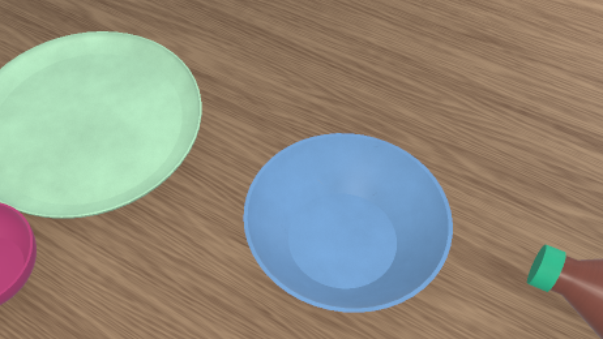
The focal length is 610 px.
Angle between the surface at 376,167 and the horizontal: 50 deg
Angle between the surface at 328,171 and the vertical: 43 deg
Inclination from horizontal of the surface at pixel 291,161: 56 deg
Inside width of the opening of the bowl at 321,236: 143 mm
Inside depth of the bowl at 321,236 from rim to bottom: 36 mm
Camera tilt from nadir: 35 deg
